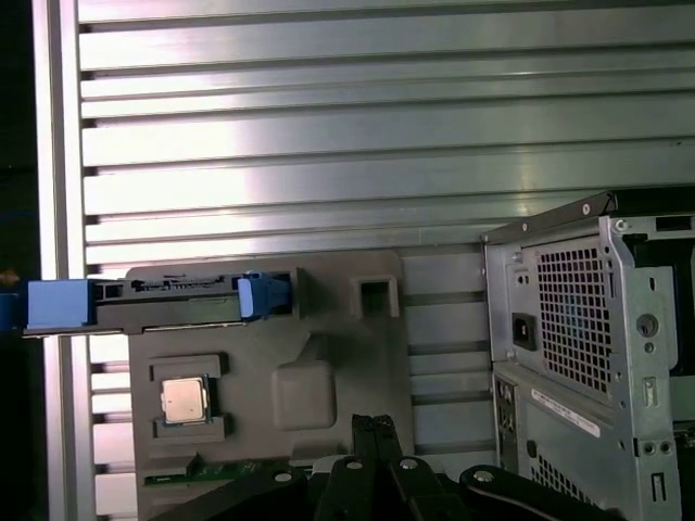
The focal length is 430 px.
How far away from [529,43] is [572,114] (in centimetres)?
6.9

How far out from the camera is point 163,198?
0.345 meters

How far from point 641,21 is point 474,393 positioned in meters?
0.337

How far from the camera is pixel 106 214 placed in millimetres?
345

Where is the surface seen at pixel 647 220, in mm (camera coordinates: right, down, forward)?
(126, -19, 179)

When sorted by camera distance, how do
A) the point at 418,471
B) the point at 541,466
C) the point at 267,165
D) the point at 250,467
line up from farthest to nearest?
the point at 267,165
the point at 250,467
the point at 541,466
the point at 418,471

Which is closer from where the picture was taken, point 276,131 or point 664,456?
point 664,456

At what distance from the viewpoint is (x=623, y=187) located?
349 mm

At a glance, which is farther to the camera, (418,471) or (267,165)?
(267,165)

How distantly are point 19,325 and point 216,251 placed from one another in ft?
0.549

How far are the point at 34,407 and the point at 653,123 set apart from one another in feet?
4.651

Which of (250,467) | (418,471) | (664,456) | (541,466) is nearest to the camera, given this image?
(418,471)

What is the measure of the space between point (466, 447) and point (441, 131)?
0.835 feet

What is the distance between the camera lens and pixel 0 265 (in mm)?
1130

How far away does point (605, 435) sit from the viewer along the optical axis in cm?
19.0

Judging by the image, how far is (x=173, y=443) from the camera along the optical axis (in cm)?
32.1

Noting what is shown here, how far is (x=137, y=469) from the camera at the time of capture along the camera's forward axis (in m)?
0.330

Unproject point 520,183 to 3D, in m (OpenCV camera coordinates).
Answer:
(0.141, -0.066, 0.348)

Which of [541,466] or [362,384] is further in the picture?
[362,384]

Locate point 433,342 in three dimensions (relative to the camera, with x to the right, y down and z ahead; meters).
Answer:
(0.069, 0.062, 0.343)

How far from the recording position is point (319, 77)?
1.146 feet

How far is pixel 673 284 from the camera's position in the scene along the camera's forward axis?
176 millimetres

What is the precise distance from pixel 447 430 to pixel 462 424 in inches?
0.47
